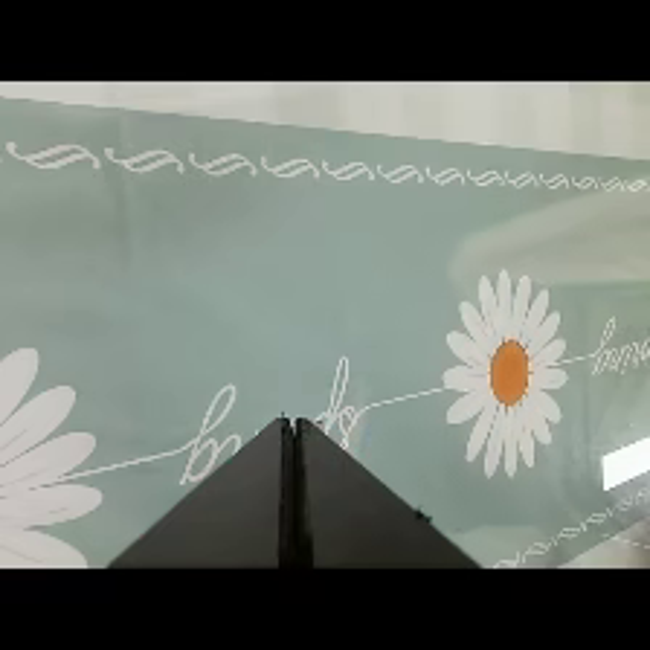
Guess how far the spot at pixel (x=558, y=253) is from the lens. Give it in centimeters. 43.8 cm
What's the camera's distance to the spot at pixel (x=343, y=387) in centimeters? 32.9 cm
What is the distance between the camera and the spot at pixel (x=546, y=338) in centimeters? 43.2 cm
